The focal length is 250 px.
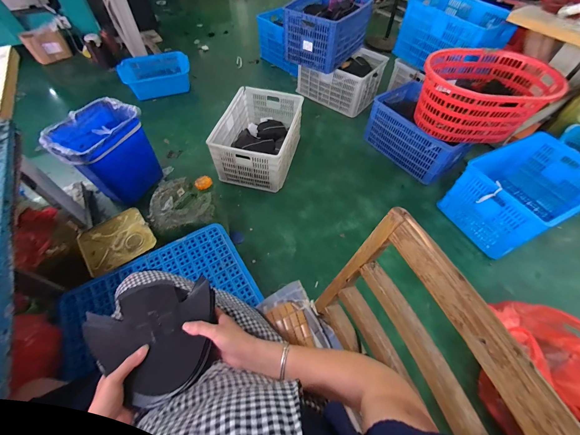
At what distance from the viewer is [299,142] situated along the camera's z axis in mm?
1786

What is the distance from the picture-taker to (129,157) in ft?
4.69

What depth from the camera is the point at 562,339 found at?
1028mm

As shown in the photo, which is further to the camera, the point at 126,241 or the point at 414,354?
the point at 126,241

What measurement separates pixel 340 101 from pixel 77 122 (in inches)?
67.45

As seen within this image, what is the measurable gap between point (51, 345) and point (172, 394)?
603 millimetres

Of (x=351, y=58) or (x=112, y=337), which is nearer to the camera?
(x=112, y=337)

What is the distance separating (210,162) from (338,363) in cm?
154.5

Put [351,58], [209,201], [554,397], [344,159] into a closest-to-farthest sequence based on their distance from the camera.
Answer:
[554,397] < [209,201] < [344,159] < [351,58]

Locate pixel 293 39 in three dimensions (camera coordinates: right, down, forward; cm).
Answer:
(2.3, -127.1, 178.6)

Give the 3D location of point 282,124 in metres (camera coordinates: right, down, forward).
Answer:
(-0.049, -0.651, 1.753)

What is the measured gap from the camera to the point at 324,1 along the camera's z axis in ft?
6.56

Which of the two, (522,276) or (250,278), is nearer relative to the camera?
(250,278)

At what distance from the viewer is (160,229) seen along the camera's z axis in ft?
3.31

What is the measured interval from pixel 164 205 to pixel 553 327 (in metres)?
1.70

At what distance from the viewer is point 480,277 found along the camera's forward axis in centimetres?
128.6

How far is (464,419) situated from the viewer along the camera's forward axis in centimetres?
33.4

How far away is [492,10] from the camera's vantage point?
1.83 meters

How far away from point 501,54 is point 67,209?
2.40 m

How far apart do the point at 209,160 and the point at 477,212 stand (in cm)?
160.8

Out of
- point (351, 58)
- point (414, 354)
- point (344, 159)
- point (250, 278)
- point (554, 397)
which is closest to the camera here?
point (554, 397)

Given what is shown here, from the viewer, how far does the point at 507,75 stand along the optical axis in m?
1.44

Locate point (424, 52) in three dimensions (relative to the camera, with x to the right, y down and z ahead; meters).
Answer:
(0.994, -1.218, 1.851)
